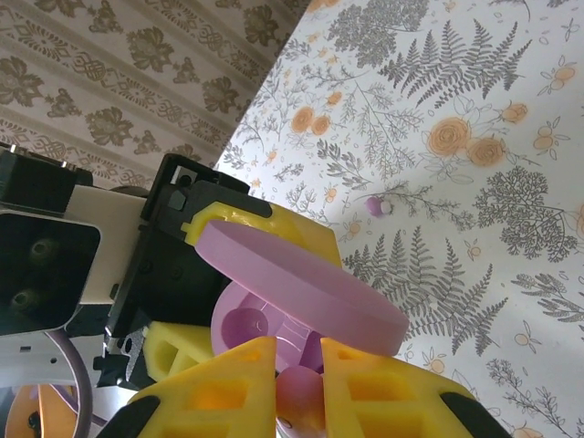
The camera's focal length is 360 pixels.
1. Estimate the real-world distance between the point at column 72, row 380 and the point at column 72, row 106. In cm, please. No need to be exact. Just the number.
40
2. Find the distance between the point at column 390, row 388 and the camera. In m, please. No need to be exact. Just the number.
0.07
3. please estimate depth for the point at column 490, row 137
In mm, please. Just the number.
316
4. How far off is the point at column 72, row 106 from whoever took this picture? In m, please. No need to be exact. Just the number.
0.54
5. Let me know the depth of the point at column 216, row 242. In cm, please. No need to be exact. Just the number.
8
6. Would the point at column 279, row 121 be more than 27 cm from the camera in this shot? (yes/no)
Yes
